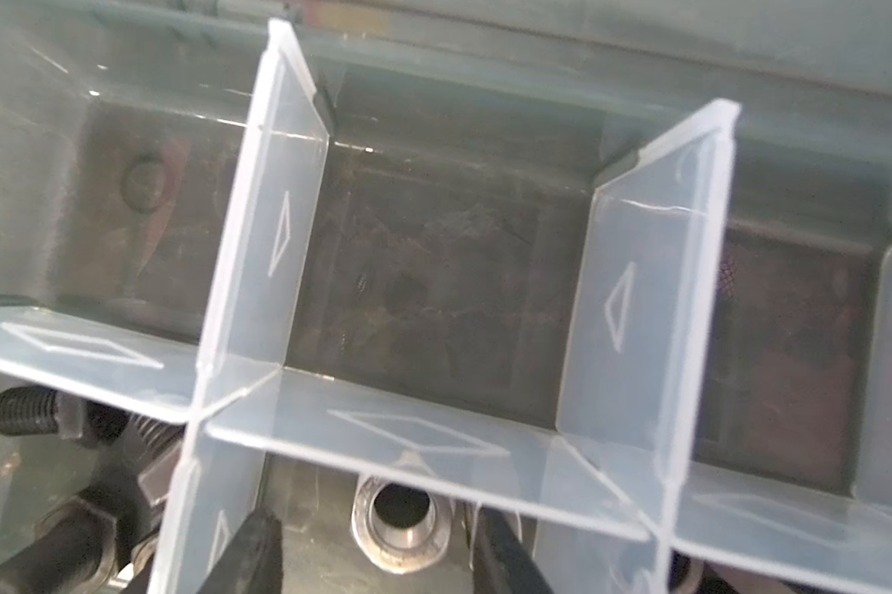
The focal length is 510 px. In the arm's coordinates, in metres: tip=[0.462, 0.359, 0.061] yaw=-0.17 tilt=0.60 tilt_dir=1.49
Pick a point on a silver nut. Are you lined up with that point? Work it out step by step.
Silver nut: pixel (399, 524)
Going straight down, the gripper lands at: (378, 495)
Error right in the image ≈ 0.004 m
Error up in the image ≈ -0.006 m
Image right, in the arm's axes = (cos(yaw), sin(yaw)) = (cos(-0.17), sin(-0.17)) = (0.986, -0.169)
Image up, in the arm's axes = (-sin(yaw), cos(yaw)) = (0.169, 0.986)
Move = error right · image right + error up · image up = 0.004 · (0.986, -0.169) + (-0.006) · (0.169, 0.986) = (0.003, -0.007) m
New position = tip + move = (0.462, 0.359) + (0.003, -0.007) = (0.465, 0.352) m
Distance to move = √(0.003² + (-0.007)²) = 0.008 m
Lined up (within 0.02 m)? 0.008 < 0.02, so yes
